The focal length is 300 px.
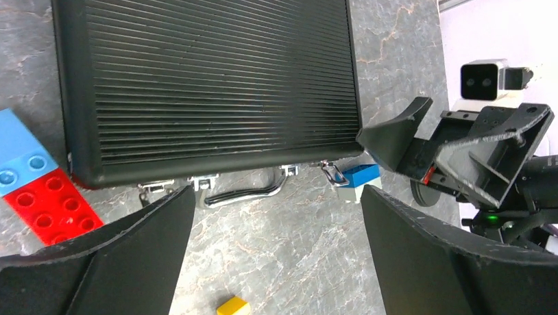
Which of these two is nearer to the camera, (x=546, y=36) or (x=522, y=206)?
(x=522, y=206)

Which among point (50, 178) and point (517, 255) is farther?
point (50, 178)

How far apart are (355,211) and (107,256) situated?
1.353 ft

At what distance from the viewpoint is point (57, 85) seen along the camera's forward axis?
8.98 inches

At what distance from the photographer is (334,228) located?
0.419m

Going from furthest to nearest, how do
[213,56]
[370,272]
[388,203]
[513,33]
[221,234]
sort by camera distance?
[513,33] > [370,272] > [221,234] > [213,56] > [388,203]

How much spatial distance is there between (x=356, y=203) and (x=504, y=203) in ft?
0.558

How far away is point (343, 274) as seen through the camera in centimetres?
42.7

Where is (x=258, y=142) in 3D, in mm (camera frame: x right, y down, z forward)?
(-18, -13, 264)

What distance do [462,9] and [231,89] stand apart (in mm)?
695

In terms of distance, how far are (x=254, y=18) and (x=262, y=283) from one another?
0.279 m

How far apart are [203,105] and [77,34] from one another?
3.57 inches

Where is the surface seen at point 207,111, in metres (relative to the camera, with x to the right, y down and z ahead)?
(-0.057, -0.036, 0.236)

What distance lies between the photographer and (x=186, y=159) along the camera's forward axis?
0.728 ft

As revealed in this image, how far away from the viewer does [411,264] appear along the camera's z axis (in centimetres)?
9.4

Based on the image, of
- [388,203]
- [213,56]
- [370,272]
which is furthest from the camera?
[370,272]

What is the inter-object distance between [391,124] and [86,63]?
285 millimetres

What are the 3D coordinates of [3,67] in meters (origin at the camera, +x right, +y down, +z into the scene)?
(-0.194, -0.064, 0.210)

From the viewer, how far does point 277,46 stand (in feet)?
0.937

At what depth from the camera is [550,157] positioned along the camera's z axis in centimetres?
31.0

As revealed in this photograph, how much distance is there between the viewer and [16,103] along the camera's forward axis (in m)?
0.213

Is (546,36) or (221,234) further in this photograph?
(546,36)

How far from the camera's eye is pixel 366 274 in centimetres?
46.0
